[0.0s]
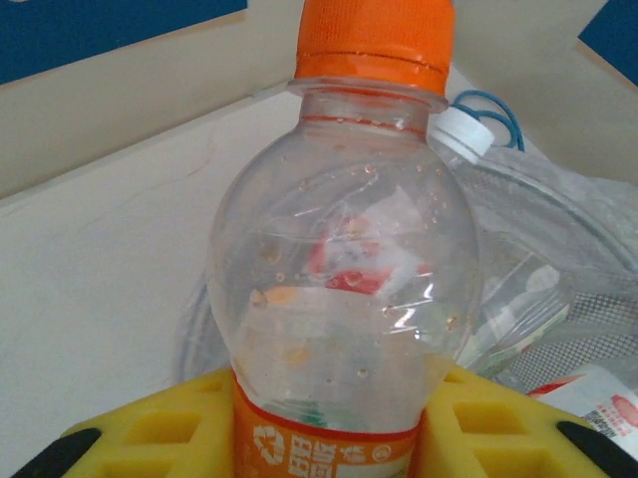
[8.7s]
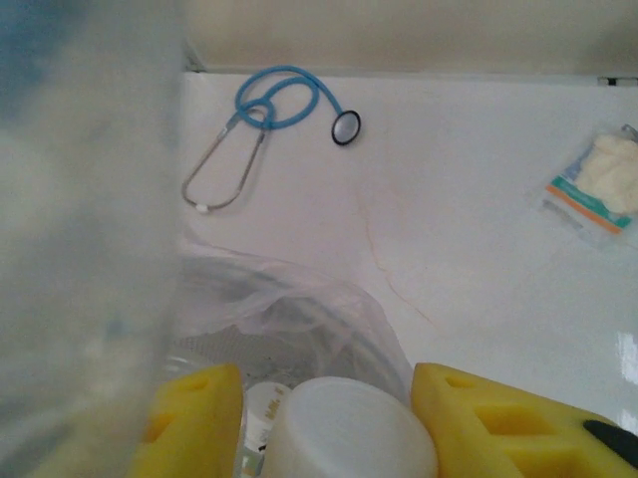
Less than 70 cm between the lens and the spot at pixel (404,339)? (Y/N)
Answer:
Y
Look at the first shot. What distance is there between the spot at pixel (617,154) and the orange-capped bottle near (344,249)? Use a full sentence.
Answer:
Going straight from the spot at pixel (617,154) to the orange-capped bottle near (344,249) covers 73.8 cm.
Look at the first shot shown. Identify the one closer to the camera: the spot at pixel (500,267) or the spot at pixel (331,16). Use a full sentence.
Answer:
Measured from the camera, the closer of the spot at pixel (500,267) and the spot at pixel (331,16) is the spot at pixel (331,16).
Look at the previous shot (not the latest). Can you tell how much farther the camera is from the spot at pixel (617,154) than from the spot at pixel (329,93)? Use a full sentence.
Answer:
The depth of the spot at pixel (617,154) exceeds that of the spot at pixel (329,93) by 54.2 cm.
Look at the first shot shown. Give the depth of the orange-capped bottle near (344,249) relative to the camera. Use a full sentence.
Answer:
Seen from the camera, the orange-capped bottle near (344,249) lies at a depth of 5.8 cm.
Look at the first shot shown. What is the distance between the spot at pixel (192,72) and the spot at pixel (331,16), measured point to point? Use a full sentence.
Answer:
As the crow flies, the spot at pixel (192,72) to the spot at pixel (331,16) is 51.4 cm.
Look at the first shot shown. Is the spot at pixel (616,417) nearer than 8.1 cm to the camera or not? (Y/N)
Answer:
N
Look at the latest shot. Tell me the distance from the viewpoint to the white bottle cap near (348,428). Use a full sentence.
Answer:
The camera's distance to the white bottle cap near (348,428) comes out to 7.6 cm.
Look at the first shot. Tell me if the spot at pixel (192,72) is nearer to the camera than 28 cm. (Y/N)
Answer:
N
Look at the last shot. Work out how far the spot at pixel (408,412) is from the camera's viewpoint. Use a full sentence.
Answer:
The camera's distance to the spot at pixel (408,412) comes out to 8.3 cm.
